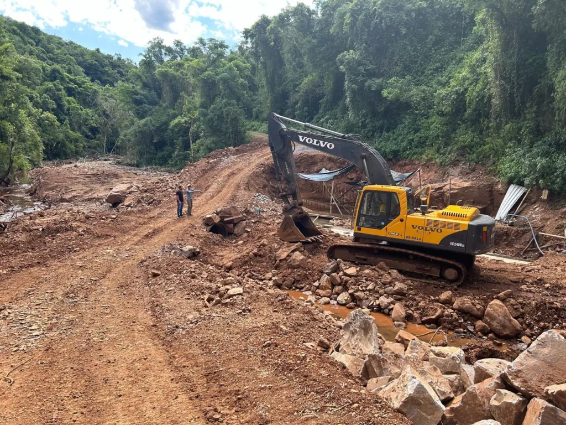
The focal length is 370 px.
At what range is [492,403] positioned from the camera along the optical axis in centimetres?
356

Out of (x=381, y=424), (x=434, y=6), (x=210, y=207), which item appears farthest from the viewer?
(x=434, y=6)

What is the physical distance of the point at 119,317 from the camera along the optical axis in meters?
6.62

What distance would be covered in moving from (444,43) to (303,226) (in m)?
20.8

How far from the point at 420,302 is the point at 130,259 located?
7502mm

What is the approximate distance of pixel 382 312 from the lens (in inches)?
331

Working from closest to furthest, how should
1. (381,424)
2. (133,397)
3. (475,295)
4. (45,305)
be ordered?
(381,424), (133,397), (45,305), (475,295)

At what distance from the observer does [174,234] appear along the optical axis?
12.5 metres

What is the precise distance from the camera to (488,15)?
48.5 feet

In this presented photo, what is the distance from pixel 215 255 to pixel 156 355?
5936mm

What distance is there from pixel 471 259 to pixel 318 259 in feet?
13.0

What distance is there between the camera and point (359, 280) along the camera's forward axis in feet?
30.2

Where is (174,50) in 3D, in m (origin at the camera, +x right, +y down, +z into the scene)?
(-14.96, -22.27, 50.66)

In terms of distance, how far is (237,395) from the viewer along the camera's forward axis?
4.34m

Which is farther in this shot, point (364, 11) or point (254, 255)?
point (364, 11)

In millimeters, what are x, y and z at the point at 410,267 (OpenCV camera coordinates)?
(3316, 1417, 9570)

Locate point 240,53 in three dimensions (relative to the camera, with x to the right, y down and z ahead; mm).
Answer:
(-5708, -21175, 49000)

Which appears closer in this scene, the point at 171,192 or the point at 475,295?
the point at 475,295

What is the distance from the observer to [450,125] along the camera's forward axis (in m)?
19.8

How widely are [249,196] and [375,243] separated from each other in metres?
8.58

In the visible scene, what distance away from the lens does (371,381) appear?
443 centimetres

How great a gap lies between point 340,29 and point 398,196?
23.8 m

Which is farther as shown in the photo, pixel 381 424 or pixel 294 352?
pixel 294 352
